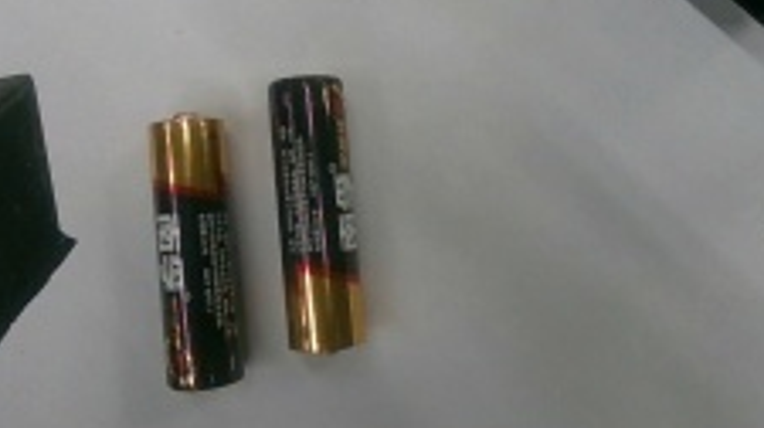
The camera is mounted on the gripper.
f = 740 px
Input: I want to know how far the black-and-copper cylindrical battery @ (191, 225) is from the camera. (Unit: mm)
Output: approximately 133 mm
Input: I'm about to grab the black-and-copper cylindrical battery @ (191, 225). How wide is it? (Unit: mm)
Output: approximately 14 mm
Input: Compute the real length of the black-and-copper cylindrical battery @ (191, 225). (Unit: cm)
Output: approximately 5 cm
